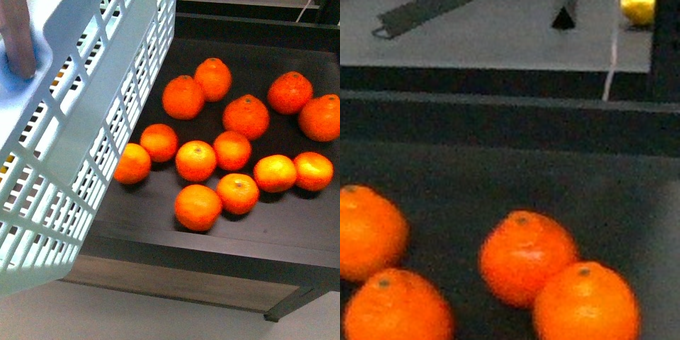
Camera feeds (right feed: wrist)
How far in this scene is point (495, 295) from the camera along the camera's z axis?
0.659 metres

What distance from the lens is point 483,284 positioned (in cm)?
71.0

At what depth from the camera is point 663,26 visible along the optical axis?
0.869m

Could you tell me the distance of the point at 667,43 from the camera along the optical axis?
2.886 feet
